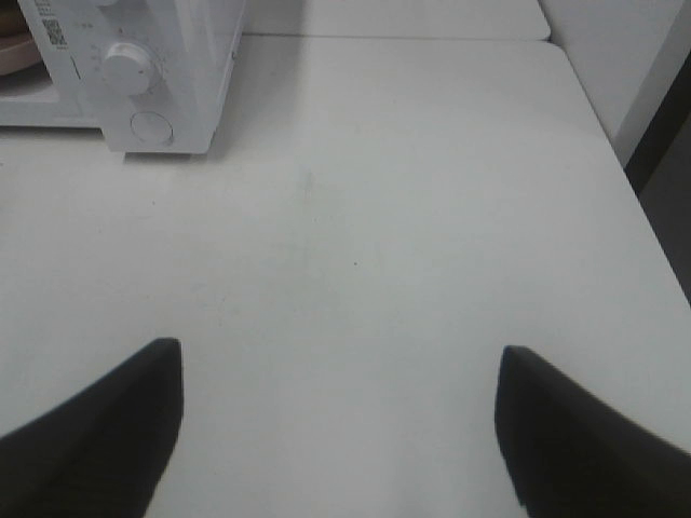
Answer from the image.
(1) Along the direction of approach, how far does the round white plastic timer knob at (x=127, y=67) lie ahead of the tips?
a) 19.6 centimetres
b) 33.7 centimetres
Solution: b
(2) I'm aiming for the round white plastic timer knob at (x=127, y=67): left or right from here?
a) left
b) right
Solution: a
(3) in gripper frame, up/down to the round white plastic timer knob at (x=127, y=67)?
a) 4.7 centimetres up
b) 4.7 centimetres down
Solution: a
